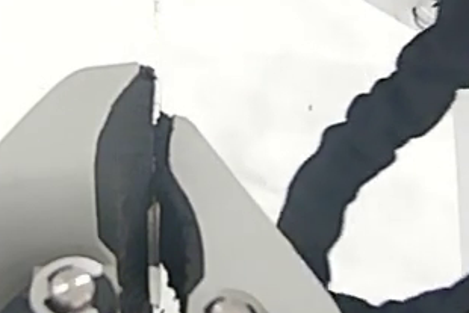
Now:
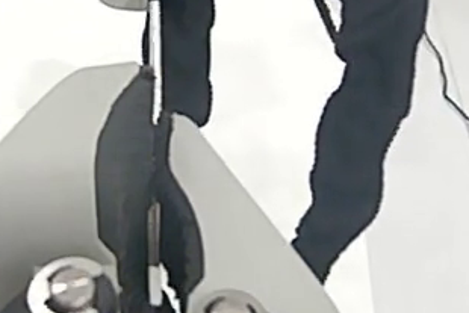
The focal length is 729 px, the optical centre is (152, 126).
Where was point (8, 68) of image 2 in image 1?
[143, 38]
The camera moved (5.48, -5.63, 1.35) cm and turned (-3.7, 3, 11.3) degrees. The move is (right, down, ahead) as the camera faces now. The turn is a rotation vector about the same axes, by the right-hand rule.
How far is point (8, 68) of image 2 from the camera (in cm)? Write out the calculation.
Match in image 1: (143, 38)
Lens distortion: small
Without the rotation = (143, 38) rotated by (3.7, -3, -11.3) degrees = (83, -3)
Shift in x = 83 - 8 = 75 px
Pixels from centre = 83 - 152 = -69 px
Depth = (focal length * move right - pixels from centre * move ahead) / shift = (729 * 5.48 - (-69) * 1.35) / 75 = (3994.92 - (-93.15)) / 75 = 4088.07 / 75 = 54.5 cm
